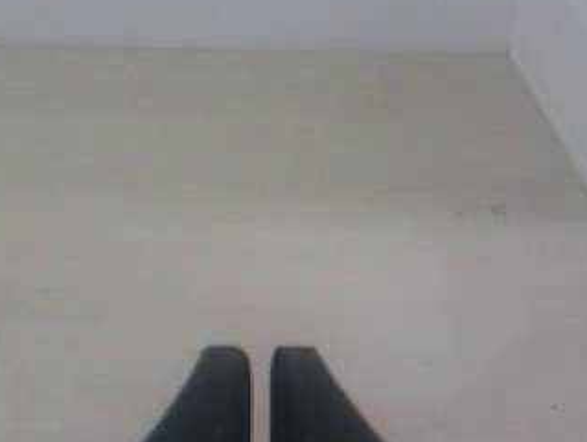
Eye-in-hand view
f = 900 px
What is the depth value of the table at 15,207?
A: 99.8 cm B: 48.0 cm C: 143.9 cm D: 69.2 cm

B

What is the depth value of the spot at pixel 385,150?
A: 54.2 cm B: 82.3 cm

A

What is the depth value of the spot at pixel 35,139?
A: 36.5 cm B: 54.2 cm

B

What is the depth value of the spot at pixel 43,422?
A: 35.6 cm B: 67.6 cm

A

What is the depth value of the spot at pixel 495,319?
A: 20.8 cm B: 83.4 cm C: 41.6 cm D: 167.1 cm

C

